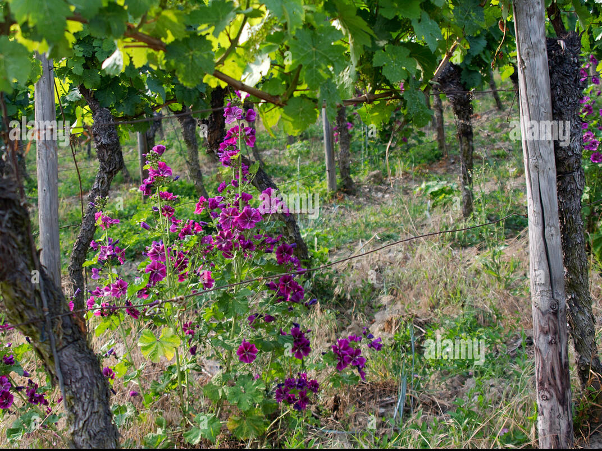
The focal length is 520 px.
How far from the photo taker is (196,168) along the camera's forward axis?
24.7ft

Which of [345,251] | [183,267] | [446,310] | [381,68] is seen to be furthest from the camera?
[345,251]

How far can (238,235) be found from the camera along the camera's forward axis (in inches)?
92.2

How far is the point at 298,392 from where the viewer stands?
8.13 ft

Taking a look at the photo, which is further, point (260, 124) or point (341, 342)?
point (260, 124)

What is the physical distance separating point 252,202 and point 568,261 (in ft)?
7.92

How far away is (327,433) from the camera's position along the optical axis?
2.62 metres

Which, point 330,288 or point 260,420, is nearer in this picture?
point 260,420

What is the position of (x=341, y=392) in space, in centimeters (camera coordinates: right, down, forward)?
(23, 95, 292)

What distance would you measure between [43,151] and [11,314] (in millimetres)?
1892

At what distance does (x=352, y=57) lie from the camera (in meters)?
1.86

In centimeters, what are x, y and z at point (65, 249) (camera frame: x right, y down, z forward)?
(-298, 30, 647)

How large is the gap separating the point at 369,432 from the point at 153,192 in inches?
62.9

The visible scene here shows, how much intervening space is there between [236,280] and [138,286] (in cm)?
47

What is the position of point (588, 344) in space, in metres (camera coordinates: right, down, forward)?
(1.43, 0.59, 2.60)

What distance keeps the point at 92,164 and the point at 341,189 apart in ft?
28.3

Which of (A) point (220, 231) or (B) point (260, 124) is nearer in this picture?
(A) point (220, 231)

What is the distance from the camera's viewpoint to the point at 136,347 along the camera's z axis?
11.4 ft

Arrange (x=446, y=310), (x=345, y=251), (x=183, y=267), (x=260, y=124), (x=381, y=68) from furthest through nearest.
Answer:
(x=260, y=124) → (x=345, y=251) → (x=446, y=310) → (x=183, y=267) → (x=381, y=68)

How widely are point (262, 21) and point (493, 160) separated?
6289 mm

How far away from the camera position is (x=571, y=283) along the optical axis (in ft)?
8.53

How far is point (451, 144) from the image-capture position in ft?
30.1

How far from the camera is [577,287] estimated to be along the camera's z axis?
259 centimetres
